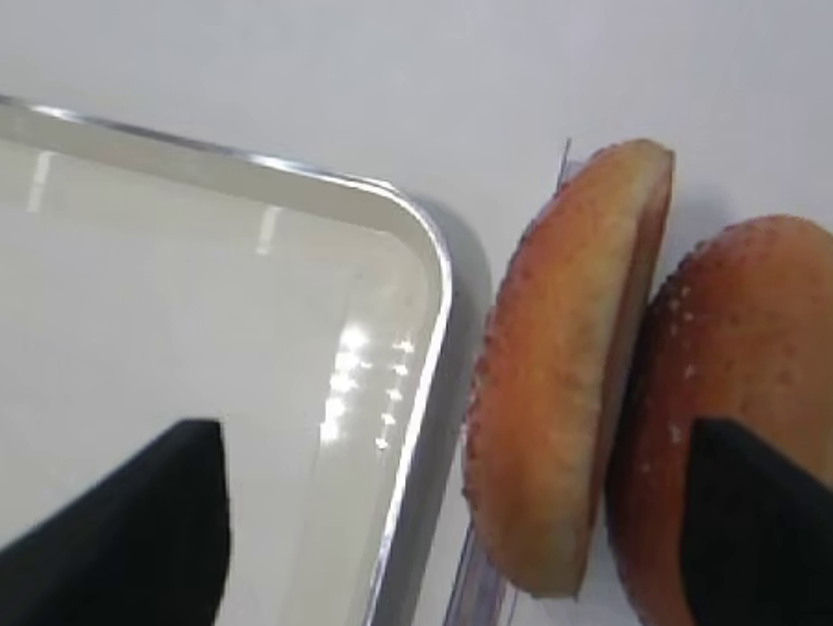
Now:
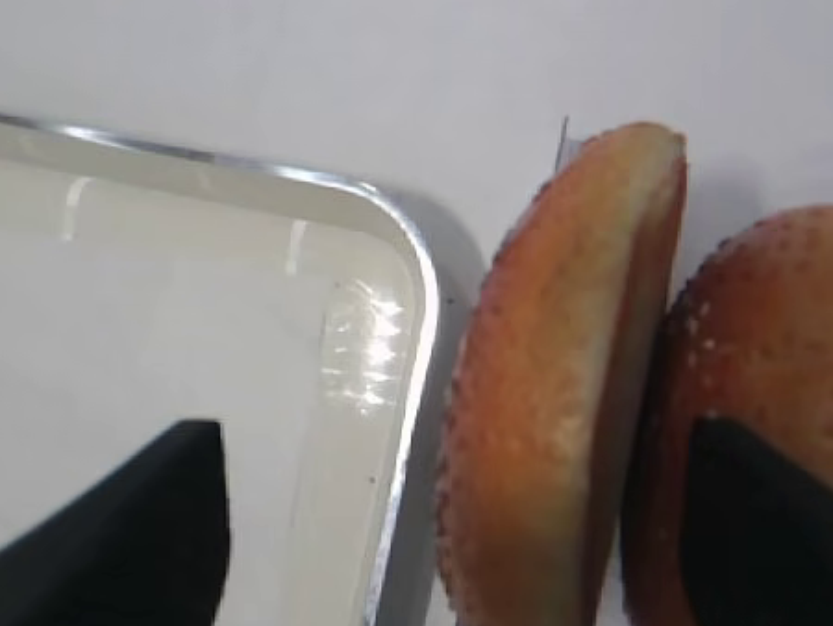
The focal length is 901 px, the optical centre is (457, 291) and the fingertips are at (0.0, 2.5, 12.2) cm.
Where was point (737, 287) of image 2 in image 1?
[711, 274]
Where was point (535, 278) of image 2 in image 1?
[561, 249]
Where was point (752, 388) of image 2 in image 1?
[721, 347]
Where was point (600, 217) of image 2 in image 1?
[613, 205]
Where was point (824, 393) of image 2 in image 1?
[777, 350]
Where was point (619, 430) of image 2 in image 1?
[617, 378]
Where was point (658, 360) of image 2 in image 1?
[644, 333]
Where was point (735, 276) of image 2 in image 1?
[710, 266]
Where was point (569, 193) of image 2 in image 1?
[586, 188]
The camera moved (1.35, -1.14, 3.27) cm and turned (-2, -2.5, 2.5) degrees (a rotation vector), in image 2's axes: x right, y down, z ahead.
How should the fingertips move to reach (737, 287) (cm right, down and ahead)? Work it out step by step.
Match in image 1: (711, 274)
Lens distortion: small
With the camera's turn undone = (711, 274) rotated by (2, 2.5, -2.5) degrees = (753, 230)
Parallax in y = 230 - 287 = -57 px
Pixels from centre = 230 - 291 = -61 px
Depth = (focal length * move down - pixels from centre * move ahead) / parallax = (901 * (-1.14) - (-61) * 3.27) / (-57) = (-1027.14 - (-199.47)) / (-57) = -827.67 / (-57) = 14.5 cm
Right of the camera = (x - centre x) * depth / focal length = (737 - 457) * 14.5 / 901 = 4.5 cm
Down from the camera = (y - centre y) * depth / focal length = (287 - 291) * 14.5 / 901 = -0.1 cm
From the fingertips = (right, down, depth) - fingertips = (4.5, -0.1, 14.5) - (0.0, 2.5, 12.2) = (4.5, -2.6, 2.3) cm
Would the fingertips close on that exact spot? no
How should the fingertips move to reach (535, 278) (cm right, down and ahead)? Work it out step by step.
Match in image 1: (561, 249)
Lens distortion: small
With the camera's turn undone = (561, 249) rotated by (2, 2.5, -2.5) degrees = (599, 212)
Parallax in y = 212 - 278 = -66 px
Pixels from centre = 212 - 291 = -79 px
Depth = (focal length * move down - pixels from centre * move ahead) / parallax = (901 * (-1.14) - (-79) * 3.27) / (-66) = (-1027.14 - (-258.33)) / (-66) = -768.81 / (-66) = 11.6 cm
Right of the camera = (x - centre x) * depth / focal length = (535 - 457) * 11.6 / 901 = 1.0 cm
Down from the camera = (y - centre y) * depth / focal length = (278 - 291) * 11.6 / 901 = -0.2 cm
From the fingertips = (right, down, depth) - fingertips = (1.0, -0.2, 11.6) - (0.0, 2.5, 12.2) = (1.0, -2.7, -0.6) cm
Would the fingertips close on that exact spot? no
